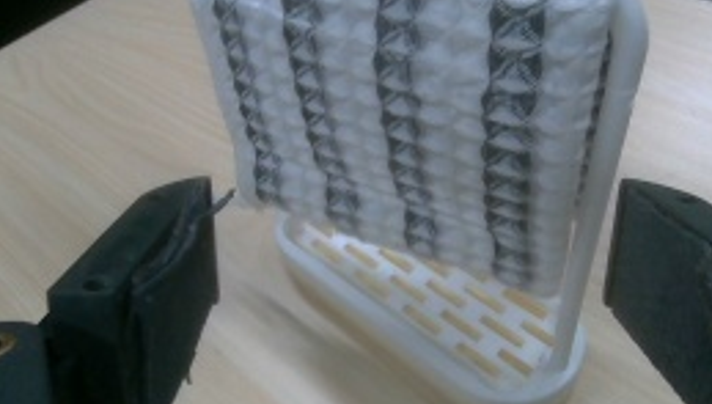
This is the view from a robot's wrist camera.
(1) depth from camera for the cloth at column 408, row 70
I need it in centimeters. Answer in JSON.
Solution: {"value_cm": 16}
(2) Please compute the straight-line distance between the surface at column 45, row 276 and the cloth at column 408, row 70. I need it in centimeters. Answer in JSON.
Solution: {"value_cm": 28}
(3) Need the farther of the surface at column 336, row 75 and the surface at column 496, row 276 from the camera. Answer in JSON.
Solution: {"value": "surface at column 496, row 276"}
